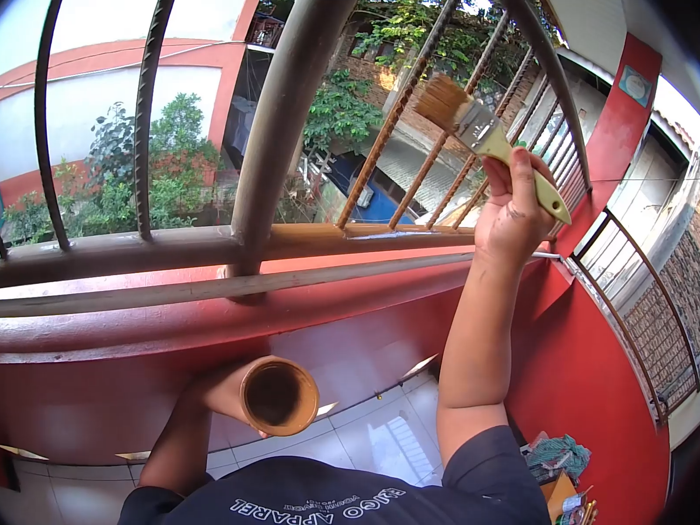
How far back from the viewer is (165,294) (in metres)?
0.235

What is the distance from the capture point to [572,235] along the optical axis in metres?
1.347

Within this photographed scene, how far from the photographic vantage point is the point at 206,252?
25.1 centimetres

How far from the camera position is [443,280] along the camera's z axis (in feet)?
1.624

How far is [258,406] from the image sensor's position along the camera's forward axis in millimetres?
291

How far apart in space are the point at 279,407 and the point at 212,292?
169 millimetres

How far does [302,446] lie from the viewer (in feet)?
3.941

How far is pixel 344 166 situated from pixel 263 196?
7430 mm

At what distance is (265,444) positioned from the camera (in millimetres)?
1125

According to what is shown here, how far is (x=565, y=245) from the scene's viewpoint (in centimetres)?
138.3

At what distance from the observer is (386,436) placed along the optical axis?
150.6 centimetres

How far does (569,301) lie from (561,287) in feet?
1.037

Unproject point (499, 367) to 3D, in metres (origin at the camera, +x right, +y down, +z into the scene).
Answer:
(0.186, 0.126, 0.277)

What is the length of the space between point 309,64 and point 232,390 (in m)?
0.339

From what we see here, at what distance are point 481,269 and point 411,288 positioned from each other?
0.204m

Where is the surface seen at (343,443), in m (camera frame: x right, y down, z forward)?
(-0.017, 1.030, 1.293)

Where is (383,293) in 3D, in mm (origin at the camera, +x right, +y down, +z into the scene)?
(53, 48, 425)
